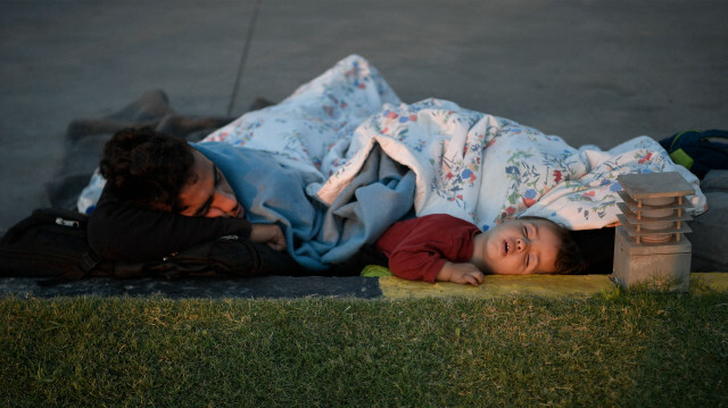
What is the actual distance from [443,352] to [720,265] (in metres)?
1.42

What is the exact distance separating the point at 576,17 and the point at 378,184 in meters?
7.87

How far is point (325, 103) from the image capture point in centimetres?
753

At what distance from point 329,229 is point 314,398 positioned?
1.93 meters

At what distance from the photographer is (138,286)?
486 cm

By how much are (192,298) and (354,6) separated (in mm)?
10212

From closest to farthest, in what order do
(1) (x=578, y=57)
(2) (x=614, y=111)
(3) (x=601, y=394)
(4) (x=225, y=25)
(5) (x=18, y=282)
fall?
(3) (x=601, y=394) → (5) (x=18, y=282) → (2) (x=614, y=111) → (1) (x=578, y=57) → (4) (x=225, y=25)

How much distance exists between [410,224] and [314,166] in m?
1.29

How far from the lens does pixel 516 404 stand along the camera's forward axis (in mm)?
3643

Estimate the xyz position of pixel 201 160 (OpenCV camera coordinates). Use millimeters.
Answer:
(-590, -157, 5254)

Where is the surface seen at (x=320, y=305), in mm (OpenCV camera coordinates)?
(-135, 311, 4441)

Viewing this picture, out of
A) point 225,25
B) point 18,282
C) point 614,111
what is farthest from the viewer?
point 225,25

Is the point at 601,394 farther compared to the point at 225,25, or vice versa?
the point at 225,25

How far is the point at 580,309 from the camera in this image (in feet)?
14.1

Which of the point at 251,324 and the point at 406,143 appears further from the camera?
the point at 406,143

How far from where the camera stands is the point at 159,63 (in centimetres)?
1165

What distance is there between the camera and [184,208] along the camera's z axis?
16.9 ft

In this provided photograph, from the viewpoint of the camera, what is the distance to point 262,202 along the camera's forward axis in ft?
18.1

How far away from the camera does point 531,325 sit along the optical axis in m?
4.18

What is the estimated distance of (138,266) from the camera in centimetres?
494

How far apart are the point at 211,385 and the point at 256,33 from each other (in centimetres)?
937

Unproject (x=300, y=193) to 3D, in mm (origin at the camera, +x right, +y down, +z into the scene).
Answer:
(-251, -41, 5750)
